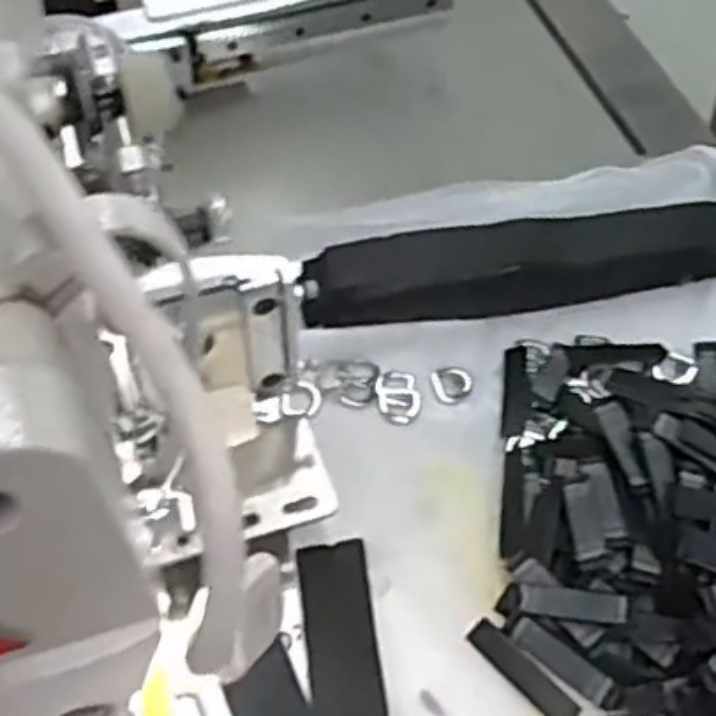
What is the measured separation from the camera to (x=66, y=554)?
7.81 inches

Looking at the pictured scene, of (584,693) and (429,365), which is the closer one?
(584,693)

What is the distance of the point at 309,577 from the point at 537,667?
0.10m

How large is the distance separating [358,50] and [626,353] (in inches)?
10.36

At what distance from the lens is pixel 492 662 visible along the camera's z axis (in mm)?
404

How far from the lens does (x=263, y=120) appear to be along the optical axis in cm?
63.2

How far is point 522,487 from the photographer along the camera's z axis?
445 mm

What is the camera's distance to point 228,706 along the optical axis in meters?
0.39

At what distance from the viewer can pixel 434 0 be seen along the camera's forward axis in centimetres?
59.5

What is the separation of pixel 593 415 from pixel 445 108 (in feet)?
0.92

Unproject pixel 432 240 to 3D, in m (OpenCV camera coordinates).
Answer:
(0.037, -0.058, 0.505)

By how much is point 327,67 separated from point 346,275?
0.643 feet

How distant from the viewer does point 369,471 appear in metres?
0.46

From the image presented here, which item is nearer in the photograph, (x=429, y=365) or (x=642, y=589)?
(x=642, y=589)

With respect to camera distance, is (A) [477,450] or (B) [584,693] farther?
(A) [477,450]

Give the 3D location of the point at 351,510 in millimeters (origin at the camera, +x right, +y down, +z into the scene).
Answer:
(-3, 68, 447)

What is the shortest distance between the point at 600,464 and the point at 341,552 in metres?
0.12

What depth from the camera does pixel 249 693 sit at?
0.40m

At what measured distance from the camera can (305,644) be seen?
16.12 inches

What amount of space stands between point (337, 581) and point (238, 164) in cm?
31.2

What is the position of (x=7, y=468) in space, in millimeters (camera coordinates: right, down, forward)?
(-63, 20, 179)
